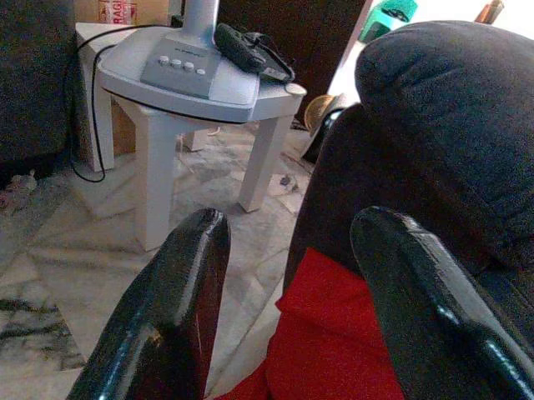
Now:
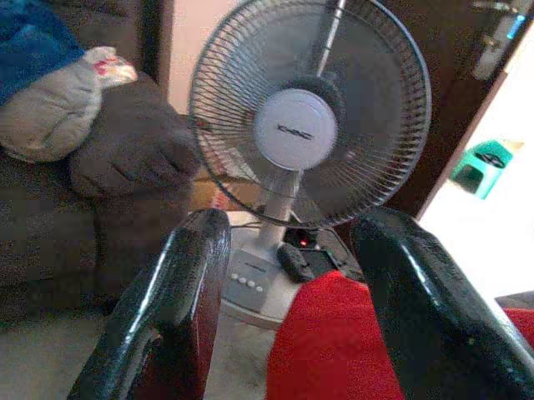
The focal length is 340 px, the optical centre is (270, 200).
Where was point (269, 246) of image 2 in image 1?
[201, 31]
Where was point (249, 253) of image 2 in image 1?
[176, 41]
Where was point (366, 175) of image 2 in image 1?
out of view
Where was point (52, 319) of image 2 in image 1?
out of view
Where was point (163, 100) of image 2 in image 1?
out of view
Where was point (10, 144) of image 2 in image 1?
out of view
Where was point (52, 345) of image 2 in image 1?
out of view
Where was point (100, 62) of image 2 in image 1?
out of view
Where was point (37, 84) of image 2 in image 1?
out of view
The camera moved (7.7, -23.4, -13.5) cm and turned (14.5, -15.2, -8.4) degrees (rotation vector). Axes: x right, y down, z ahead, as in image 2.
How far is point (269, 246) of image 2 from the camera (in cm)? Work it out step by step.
Match in image 1: (201, 31)
Lens distortion: small
Corrected for the turn = (201, 31) rotated by (-14.5, 15.2, 8.4) degrees = (311, 128)
Shift in y = 128 - 246 = -118 px
Pixels from centre = 128 - 200 = -72 px
Depth = (focal length * move down - pixels from centre * move ahead) / shift = (340 * (-23.4) - (-72) * (-13.5)) / (-118) = (-7956 - 972) / (-118) = -8928 / (-118) = 75.7 cm
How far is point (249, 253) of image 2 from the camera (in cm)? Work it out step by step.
Match in image 1: (176, 41)
Lens distortion: small
Corrected for the turn = (176, 41) rotated by (-14.5, 15.2, 8.4) degrees = (288, 135)
Shift in y = 135 - 253 = -118 px
Pixels from centre = 135 - 200 = -65 px
Depth = (focal length * move down - pixels from centre * move ahead) / shift = (340 * (-23.4) - (-65) * (-13.5)) / (-118) = (-7956 - 877.5) / (-118) = -8833.5 / (-118) = 74.9 cm
